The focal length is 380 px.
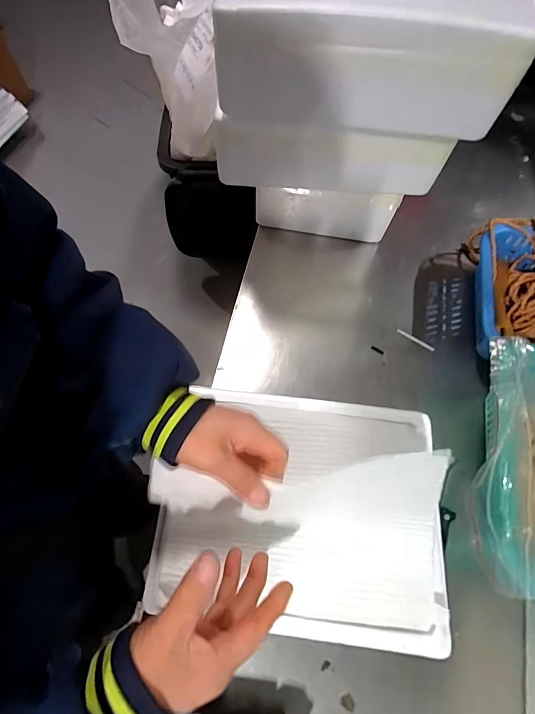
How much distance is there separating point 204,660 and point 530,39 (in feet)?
1.760

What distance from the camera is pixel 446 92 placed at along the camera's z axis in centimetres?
35.5

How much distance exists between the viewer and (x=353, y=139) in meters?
0.423

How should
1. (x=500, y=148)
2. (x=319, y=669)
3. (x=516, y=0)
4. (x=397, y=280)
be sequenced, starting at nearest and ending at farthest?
(x=516, y=0)
(x=319, y=669)
(x=397, y=280)
(x=500, y=148)

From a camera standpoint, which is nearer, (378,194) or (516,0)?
(516,0)

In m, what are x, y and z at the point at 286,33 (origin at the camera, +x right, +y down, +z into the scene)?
(0.018, -0.312, 0.324)

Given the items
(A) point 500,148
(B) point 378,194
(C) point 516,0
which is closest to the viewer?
(C) point 516,0

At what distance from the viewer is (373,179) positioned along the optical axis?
1.568ft

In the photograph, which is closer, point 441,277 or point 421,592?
point 421,592

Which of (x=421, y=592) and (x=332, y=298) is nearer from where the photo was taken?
(x=421, y=592)

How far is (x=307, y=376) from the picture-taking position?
23.17 inches

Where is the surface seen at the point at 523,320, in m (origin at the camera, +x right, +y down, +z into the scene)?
(0.359, -0.060, 0.553)

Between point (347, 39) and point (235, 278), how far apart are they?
110.5 centimetres

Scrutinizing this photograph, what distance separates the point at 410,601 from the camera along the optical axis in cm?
39.8

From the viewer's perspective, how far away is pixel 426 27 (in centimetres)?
30.9

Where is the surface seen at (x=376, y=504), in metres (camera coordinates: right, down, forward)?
(0.106, 0.139, 0.403)

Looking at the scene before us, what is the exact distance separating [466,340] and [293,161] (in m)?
0.375

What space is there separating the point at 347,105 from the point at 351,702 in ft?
2.078

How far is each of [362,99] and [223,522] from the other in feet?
1.535

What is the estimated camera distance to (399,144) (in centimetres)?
43.1

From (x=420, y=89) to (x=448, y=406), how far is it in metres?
0.410

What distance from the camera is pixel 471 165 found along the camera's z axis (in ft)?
2.393

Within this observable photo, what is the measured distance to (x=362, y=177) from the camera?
0.477 metres
